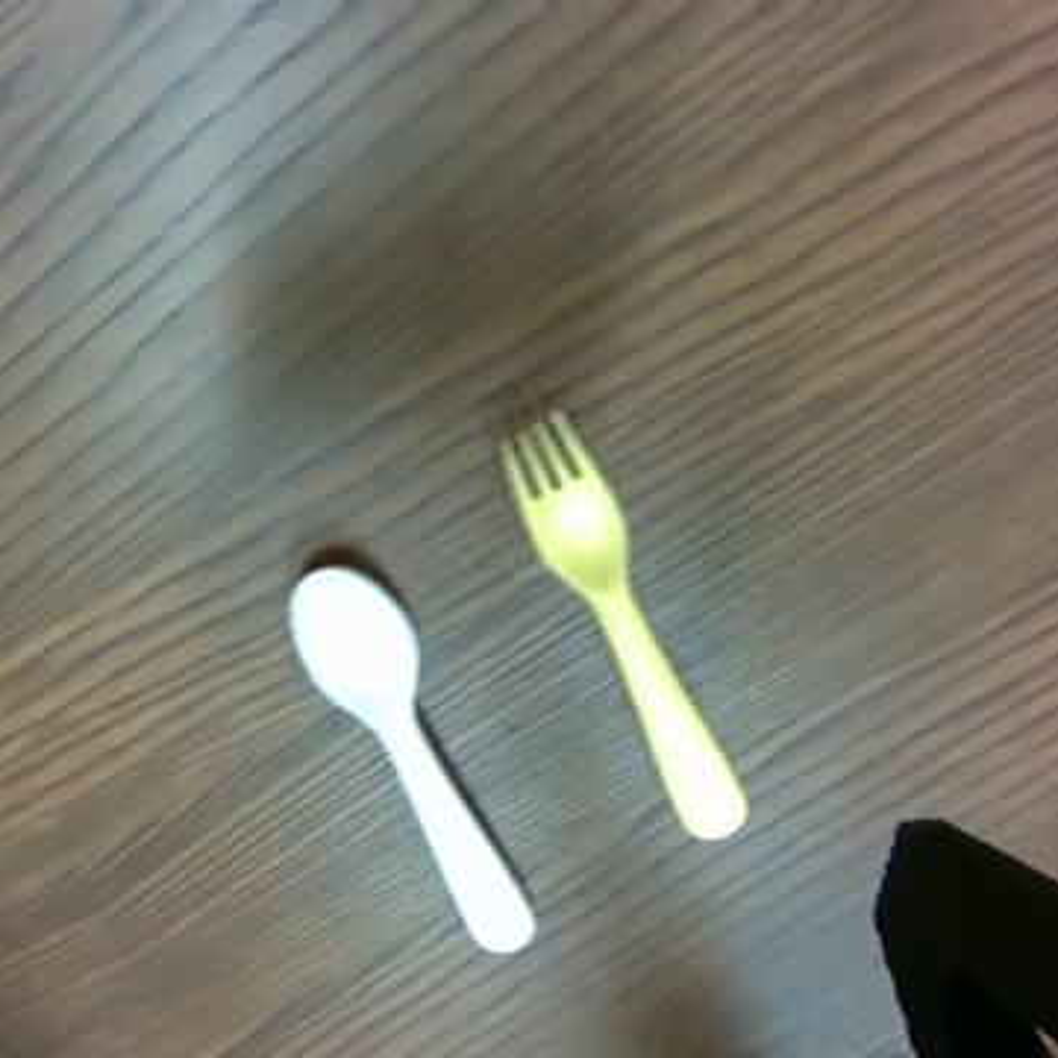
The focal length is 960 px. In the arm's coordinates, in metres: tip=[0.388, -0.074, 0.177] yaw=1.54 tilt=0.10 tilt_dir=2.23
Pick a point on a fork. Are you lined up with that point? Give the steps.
Fork: at (559, 489)
Spot straight below the gripper: (363, 418)
Gap right in the image ~ 0.055 m
Gap up in the image ~ -0.019 m
Image right, in the arm's axes = (cos(yaw), sin(yaw)) = (cos(1.54), sin(1.54)) = (0.031, 1.000)
Image up, in the arm's axes = (-sin(yaw), cos(yaw)) = (-1.000, 0.031)
Move = gap right * image right + gap up * image up = 0.055 * (0.031, 1.000) + (-0.019) * (-1.000, 0.031) = (0.021, 0.054) m
Goal = tip + move = (0.388, -0.074) + (0.021, 0.054) = (0.409, -0.020) m
Distance to move = sqrt(0.021**2 + 0.054**2) = 0.058 m
Lined up (within 0.02 m)? 0.058 >= 0.02, so no
